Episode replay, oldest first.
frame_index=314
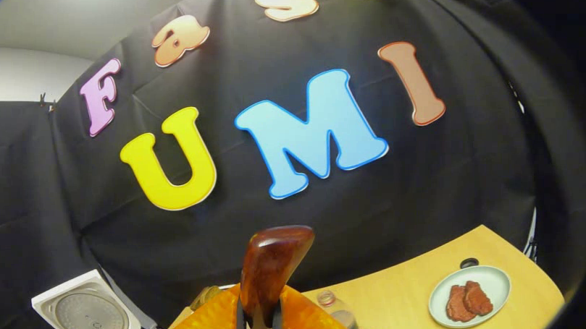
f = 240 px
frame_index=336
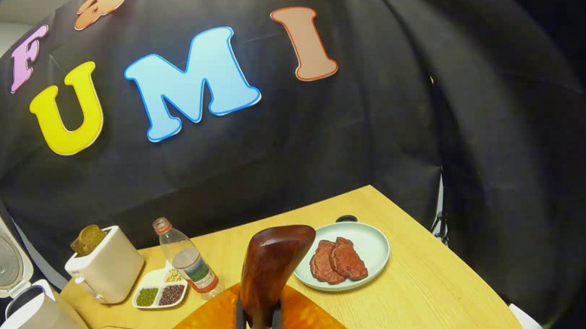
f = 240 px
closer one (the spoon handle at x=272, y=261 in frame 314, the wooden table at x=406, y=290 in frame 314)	the spoon handle
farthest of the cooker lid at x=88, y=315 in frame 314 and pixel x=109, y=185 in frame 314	pixel x=109, y=185 in frame 314
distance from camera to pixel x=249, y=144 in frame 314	68 cm
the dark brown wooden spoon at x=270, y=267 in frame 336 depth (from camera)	8 cm
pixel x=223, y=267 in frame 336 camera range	50 cm
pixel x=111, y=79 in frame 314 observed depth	72 cm
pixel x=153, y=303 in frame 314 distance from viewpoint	75 cm
